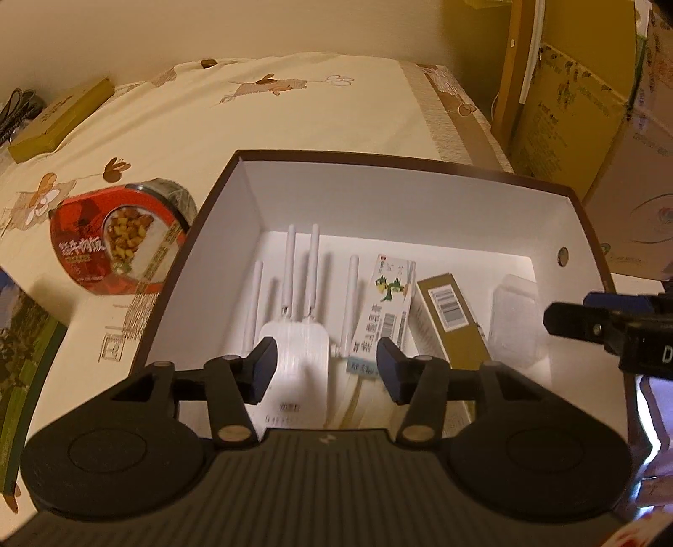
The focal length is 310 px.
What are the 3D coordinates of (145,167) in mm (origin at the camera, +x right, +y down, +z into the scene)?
(-331, -183, 483)

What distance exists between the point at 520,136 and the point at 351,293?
45.0 cm

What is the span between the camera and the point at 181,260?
214mm

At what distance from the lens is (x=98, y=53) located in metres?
0.670

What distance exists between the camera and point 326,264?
0.341 metres

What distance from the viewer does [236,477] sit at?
0.155 feet

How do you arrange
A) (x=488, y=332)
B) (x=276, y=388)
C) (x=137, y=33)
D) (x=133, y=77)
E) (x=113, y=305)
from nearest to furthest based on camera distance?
(x=276, y=388)
(x=488, y=332)
(x=113, y=305)
(x=137, y=33)
(x=133, y=77)

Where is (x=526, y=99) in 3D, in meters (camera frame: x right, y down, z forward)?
(0.357, -0.302, 0.415)

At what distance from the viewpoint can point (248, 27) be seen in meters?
0.680

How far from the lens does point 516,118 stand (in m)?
0.455

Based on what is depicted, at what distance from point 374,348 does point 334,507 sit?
0.190 metres

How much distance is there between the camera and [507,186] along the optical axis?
0.253 metres

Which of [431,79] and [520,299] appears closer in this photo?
[520,299]

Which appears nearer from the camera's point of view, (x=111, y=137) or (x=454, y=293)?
(x=454, y=293)

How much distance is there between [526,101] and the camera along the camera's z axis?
0.420 metres

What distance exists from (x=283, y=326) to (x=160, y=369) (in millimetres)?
159

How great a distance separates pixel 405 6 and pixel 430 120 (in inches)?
16.70

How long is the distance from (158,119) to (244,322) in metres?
0.572

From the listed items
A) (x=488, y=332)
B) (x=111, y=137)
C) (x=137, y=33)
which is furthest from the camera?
(x=137, y=33)

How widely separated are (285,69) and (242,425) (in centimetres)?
83.4

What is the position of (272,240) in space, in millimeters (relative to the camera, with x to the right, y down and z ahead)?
(-63, -32, 362)

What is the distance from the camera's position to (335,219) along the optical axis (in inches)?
13.27

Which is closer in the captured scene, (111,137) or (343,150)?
(343,150)
